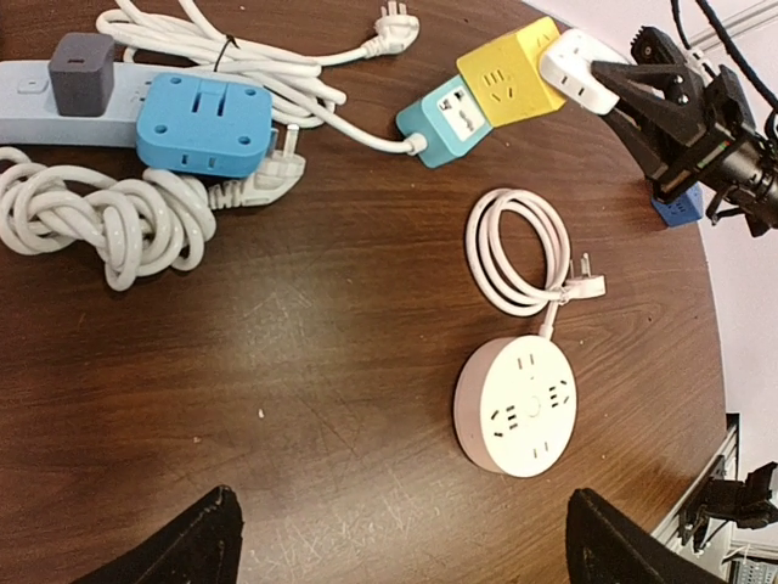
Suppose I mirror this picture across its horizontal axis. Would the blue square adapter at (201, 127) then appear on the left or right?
left
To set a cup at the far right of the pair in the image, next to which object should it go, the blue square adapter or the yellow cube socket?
the yellow cube socket
